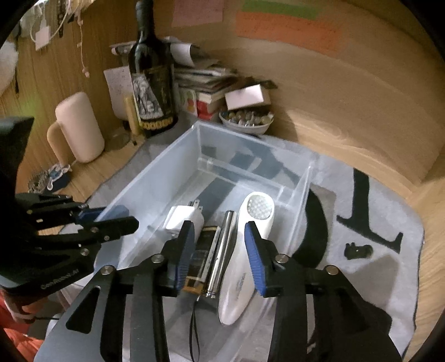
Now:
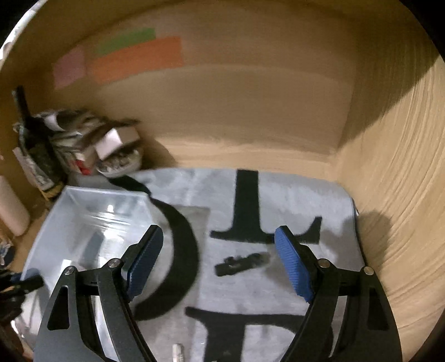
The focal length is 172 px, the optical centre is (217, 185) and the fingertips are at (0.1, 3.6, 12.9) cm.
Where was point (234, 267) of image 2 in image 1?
[353, 253]
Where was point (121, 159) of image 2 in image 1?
[255, 117]
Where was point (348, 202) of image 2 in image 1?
[421, 229]
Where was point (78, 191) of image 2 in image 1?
[215, 130]
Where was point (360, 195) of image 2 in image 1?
[429, 227]
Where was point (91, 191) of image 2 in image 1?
[236, 135]
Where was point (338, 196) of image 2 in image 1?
[416, 221]
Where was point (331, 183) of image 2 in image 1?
[412, 209]
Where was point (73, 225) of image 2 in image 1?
[184, 169]
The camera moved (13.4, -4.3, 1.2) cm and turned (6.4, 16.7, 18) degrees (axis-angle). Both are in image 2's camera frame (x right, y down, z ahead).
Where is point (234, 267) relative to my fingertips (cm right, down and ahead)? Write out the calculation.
Match in image 1: (353, 253)
Lens distortion: too large to triangulate
Depth by eye ≈ 20.1 cm
Right of the camera ≈ 2.1 cm
Down from the camera ≈ 10.5 cm
From the fingertips = (right, down, depth) − fingertips = (2.1, 10.5, 20.1) − (0.1, 3.6, 12.9) = (2.0, 6.9, 7.2) cm
Between the fingers? no
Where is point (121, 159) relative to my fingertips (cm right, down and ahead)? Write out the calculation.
Match in image 1: (255, 117)
Lens distortion: too large to triangulate
Depth by eye ≈ 29.7 cm
Right of the camera ≈ -19.0 cm
Down from the camera ≈ -5.0 cm
From the fingertips = (right, down, depth) − fingertips = (-19.0, -5.0, 29.7) − (0.1, 3.6, 12.9) = (-19.1, -8.6, 16.8) cm
Between the fingers? no
